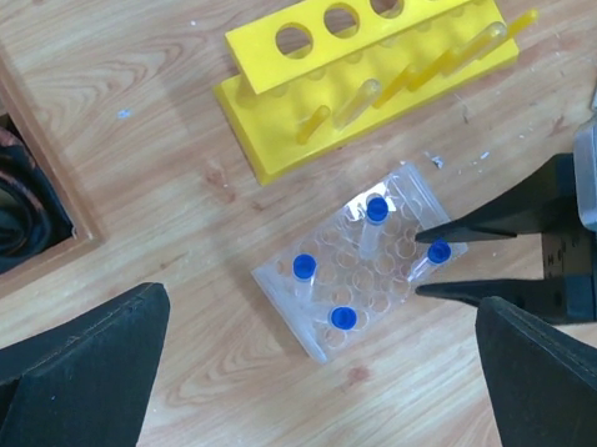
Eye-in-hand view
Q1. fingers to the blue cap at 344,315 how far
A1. It's 16.4 centimetres.

